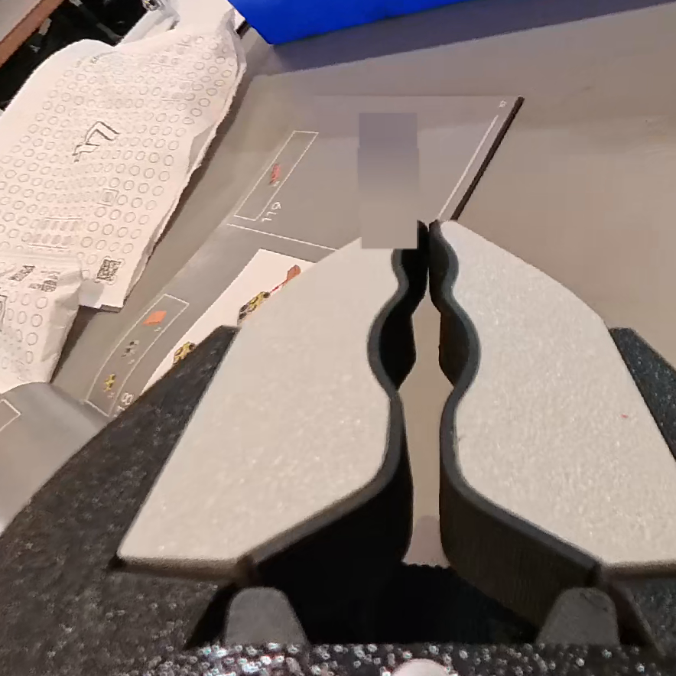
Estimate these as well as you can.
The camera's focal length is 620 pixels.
The surface at (60,21) — depth?
The camera is 1797 mm from the surface at (60,21).
Find the depth of the surface at (254,455).
Looks like 78 mm.
Is the distance from the camera to the surface at (626,522) smaller than the distance from the camera to the surface at (319,212)?
Yes
From the camera, how far is the surface at (288,49)?
Somewhere near 365 mm.
How far does the camera sit from the surface at (282,413)?
83 mm from the camera.
Need depth of the surface at (346,584) from the camera.
Depth: 75 mm.
Distance, the surface at (626,522) to the surface at (254,455)?
Just about 43 mm.
